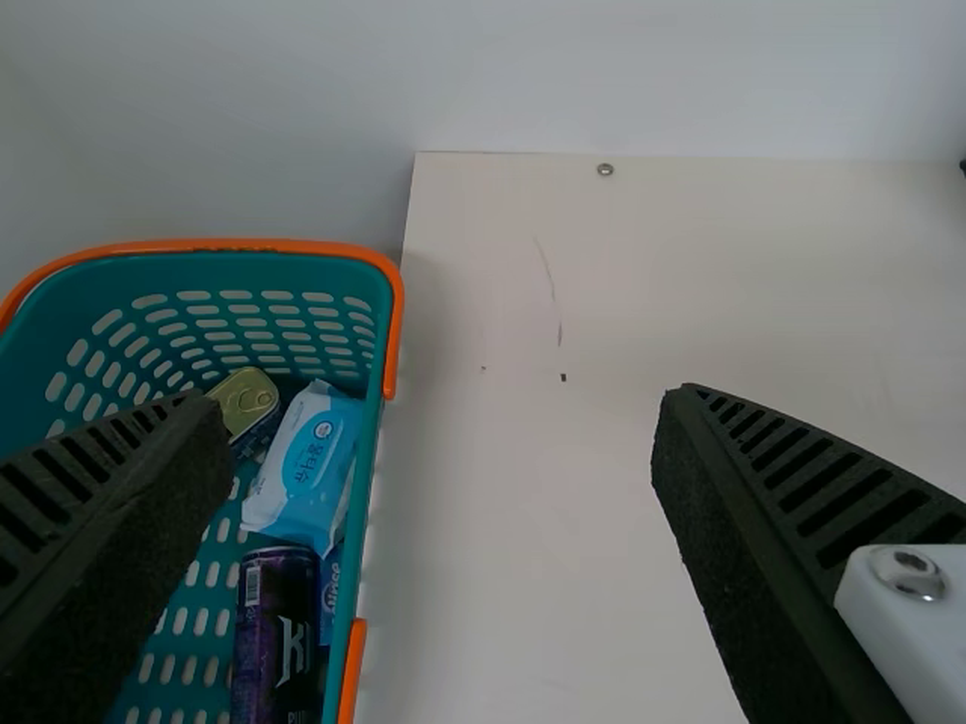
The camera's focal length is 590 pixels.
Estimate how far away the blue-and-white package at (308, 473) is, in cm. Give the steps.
True size ~ 13.3 cm
Endpoints: (285, 538), (338, 391)
Apparent size = sqrt((338 - 285)**2 + (538 - 391)**2) = 156 px
Depth = focal length * true size / apparent size = 590 * 13.3 / 156 = 50.3 cm
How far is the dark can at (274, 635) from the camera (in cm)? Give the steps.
True size ~ 5.7 cm
Endpoints: (236, 635), (316, 635)
Apparent size = 316 - 236 = 80 px
Depth = focal length * true size / apparent size = 590 * 5.7 / 80 = 42.0 cm
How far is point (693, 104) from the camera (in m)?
0.482
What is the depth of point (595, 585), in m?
0.357
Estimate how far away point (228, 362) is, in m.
0.546
